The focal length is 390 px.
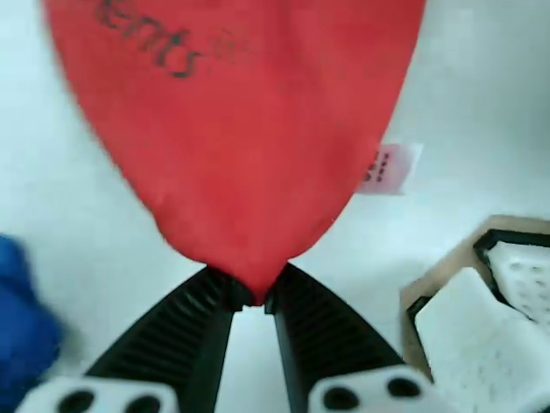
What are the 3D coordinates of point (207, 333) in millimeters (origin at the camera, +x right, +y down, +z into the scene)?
(-16, 30, 94)

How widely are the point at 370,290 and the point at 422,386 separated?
0.533 ft

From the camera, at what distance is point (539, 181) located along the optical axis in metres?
0.203

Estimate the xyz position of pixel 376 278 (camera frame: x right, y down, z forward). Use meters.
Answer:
(0.059, 0.042, 0.230)

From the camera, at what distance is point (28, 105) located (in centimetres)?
22.6

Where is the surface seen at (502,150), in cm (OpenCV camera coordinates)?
(11.5, -2.8, 20.1)

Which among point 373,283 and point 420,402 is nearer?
point 420,402

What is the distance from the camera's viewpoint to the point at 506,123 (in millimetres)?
197

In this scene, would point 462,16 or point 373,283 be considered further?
point 373,283

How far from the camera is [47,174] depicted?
237 mm

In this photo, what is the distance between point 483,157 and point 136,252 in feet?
0.670

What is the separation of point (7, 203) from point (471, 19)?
27.8 centimetres

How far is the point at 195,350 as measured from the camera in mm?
89

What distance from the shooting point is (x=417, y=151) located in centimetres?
20.6

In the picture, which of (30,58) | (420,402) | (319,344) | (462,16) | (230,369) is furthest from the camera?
(230,369)

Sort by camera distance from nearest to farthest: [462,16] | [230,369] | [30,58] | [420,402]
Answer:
[420,402], [462,16], [30,58], [230,369]

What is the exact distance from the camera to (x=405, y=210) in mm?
216

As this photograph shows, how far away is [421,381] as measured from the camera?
0.075 m

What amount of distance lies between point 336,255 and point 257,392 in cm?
11.4

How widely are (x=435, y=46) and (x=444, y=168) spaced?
0.198 feet

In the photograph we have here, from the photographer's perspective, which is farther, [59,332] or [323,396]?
[59,332]

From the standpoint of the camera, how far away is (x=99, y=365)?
0.268ft

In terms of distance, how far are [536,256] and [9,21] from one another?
30.4 cm
